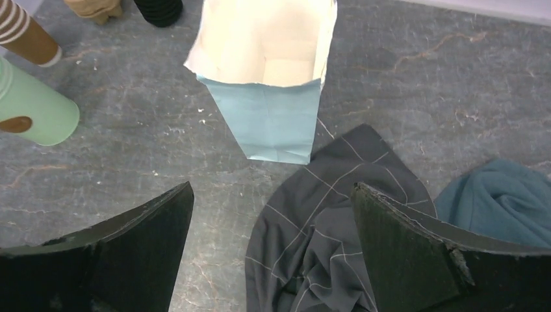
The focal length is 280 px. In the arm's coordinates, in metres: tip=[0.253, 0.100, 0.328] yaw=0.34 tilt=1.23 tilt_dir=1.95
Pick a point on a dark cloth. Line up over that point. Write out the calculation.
Dark cloth: pixel (305, 264)
Going straight down, the gripper lands at: (293, 234)
Gap right in the picture ≈ 0.017 m
Gap up in the picture ≈ -0.044 m
Picture right, in the arm's axes = (cos(yaw), sin(yaw)) = (cos(0.34), sin(0.34)) = (0.943, 0.333)
Picture up, in the arm's axes = (-sin(yaw), cos(yaw)) = (-0.333, 0.943)
Move = gap right · picture right + gap up · picture up = 0.017 · (0.943, 0.333) + (-0.044) · (-0.333, 0.943) = (0.031, -0.036) m
Goal = tip + move = (0.253, 0.100) + (0.031, -0.036) = (0.284, 0.064) m
Distance to move = √(0.031² + (-0.036)²) = 0.048 m
Lined up before the move (within 0.02 m)? 0.048 ≥ 0.02, so no
